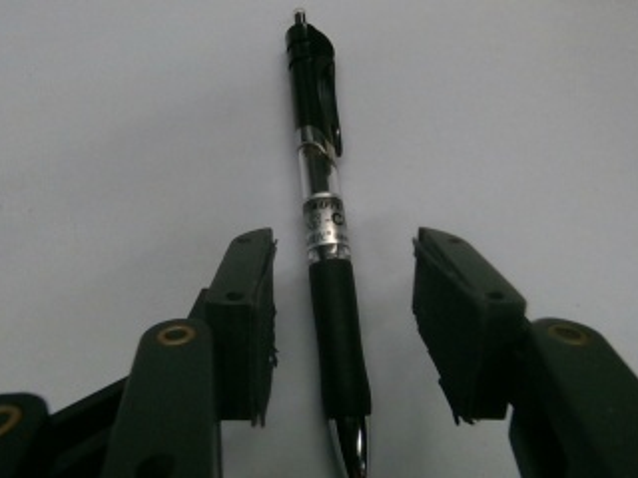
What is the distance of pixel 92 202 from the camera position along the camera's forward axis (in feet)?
0.416

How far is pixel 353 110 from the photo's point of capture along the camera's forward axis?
0.147 meters

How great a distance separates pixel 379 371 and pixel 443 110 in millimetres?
91

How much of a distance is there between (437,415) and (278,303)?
50 mm

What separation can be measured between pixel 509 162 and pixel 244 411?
11.7 centimetres

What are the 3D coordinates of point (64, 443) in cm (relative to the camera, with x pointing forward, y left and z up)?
(6.0, 3.6, -2.9)

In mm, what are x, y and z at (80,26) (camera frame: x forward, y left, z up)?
(153, 87, 77)

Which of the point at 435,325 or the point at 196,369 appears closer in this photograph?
the point at 196,369

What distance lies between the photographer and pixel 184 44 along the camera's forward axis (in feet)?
0.504

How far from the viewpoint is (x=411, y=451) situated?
0.108m

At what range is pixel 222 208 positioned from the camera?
130 millimetres

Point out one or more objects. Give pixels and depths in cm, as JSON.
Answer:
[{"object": "black pen", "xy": [325, 234], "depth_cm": 11.8}]

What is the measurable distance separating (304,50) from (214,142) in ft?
0.137

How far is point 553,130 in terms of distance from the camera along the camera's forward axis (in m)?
0.150

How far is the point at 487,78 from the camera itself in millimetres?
157

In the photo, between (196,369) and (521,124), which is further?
(521,124)

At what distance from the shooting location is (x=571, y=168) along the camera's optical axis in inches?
5.68

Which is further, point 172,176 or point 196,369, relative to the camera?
point 172,176
